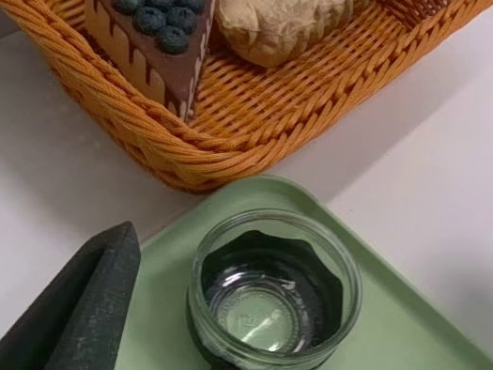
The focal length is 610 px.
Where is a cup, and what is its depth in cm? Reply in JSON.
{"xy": [273, 286], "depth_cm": 31.3}
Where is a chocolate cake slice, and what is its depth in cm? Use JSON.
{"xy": [148, 16], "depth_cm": 30.9}
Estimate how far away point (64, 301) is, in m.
0.10
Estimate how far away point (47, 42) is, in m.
0.26
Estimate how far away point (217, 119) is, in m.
0.36
